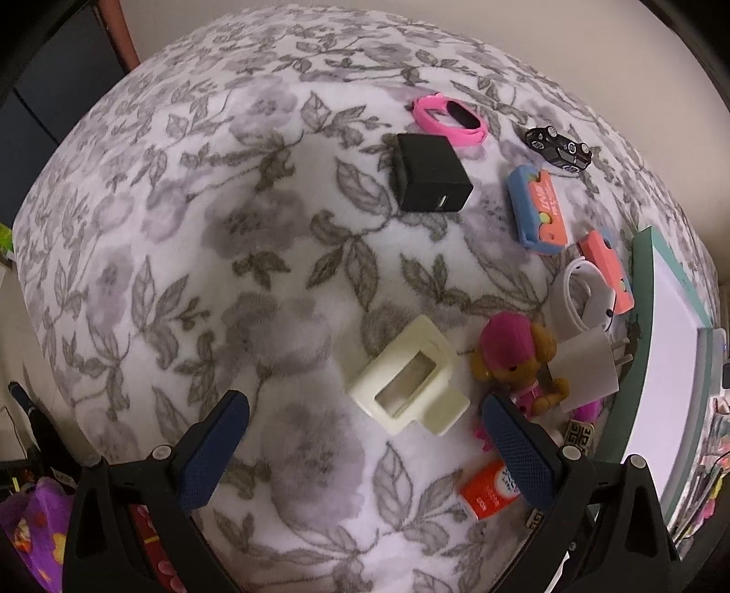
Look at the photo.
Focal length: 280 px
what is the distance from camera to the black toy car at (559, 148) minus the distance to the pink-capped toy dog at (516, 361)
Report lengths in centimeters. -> 5.2
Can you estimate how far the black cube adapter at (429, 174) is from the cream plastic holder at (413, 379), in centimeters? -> 11.6
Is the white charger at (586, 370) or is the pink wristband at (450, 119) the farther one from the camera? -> pink wristband
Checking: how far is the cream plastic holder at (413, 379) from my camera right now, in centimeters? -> 13.1
